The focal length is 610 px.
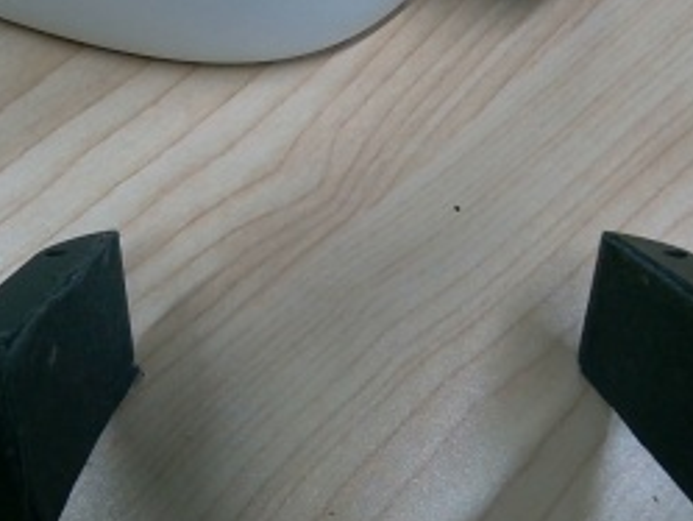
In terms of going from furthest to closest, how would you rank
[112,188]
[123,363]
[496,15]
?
[496,15], [112,188], [123,363]

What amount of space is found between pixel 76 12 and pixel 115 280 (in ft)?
0.22

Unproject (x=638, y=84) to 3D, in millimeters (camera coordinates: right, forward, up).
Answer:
(63, 135, 38)

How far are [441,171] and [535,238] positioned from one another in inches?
0.88

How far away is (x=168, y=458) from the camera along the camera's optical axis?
0.306 ft

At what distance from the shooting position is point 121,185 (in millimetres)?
116

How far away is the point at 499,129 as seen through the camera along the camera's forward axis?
0.416ft

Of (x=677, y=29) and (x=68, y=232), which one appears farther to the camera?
(x=677, y=29)

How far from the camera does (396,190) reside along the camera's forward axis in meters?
0.12

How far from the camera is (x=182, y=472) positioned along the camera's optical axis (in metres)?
0.09

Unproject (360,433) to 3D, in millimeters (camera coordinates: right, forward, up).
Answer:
(2, 97, -28)

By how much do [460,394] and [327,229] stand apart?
1.51 inches

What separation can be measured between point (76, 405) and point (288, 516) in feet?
0.12

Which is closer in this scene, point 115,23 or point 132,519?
point 132,519

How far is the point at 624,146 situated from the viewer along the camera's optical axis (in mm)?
127

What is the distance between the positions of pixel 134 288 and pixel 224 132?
0.123 ft

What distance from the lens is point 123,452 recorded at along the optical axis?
9.3cm

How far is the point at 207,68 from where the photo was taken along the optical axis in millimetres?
130

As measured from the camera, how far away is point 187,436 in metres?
0.10

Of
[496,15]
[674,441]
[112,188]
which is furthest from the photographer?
[496,15]

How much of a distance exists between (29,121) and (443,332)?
93 mm

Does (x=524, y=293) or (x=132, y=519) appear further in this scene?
(x=524, y=293)

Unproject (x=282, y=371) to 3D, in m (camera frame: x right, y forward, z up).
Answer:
(-0.011, 0.101, -0.019)
